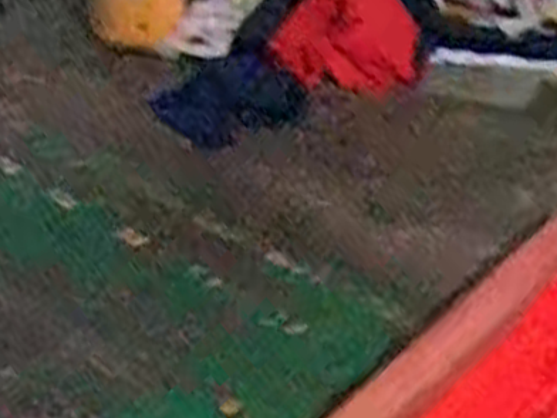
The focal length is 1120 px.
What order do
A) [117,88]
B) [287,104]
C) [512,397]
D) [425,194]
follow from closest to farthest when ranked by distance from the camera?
1. [512,397]
2. [425,194]
3. [287,104]
4. [117,88]

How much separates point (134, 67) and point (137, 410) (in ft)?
1.743

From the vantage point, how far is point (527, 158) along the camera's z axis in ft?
2.982

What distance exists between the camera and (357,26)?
3.405ft

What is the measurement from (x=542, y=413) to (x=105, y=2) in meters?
0.598

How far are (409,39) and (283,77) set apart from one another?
0.126m

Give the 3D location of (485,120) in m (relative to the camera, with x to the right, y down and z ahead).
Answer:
(0.170, -0.073, 0.951)

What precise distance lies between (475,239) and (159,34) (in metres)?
0.433

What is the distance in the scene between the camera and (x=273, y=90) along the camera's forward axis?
1.003 meters

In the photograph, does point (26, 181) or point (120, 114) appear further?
point (120, 114)

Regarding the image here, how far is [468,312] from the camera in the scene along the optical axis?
0.698m

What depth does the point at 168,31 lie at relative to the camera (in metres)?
1.140

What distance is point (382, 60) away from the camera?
1032 millimetres

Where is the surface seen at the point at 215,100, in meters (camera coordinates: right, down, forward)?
(-0.057, -0.097, 1.007)

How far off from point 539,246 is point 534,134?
0.705ft

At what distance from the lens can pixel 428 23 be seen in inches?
41.18

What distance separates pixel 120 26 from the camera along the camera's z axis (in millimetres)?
1078

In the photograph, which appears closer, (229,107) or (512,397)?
(512,397)

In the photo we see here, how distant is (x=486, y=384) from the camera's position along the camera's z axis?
66.6 centimetres

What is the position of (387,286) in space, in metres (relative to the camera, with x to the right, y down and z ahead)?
(0.076, 0.054, 0.794)

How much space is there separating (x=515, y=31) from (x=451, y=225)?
0.266 meters

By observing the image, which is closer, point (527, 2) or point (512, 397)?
point (512, 397)

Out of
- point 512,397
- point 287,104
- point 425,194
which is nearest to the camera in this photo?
point 512,397
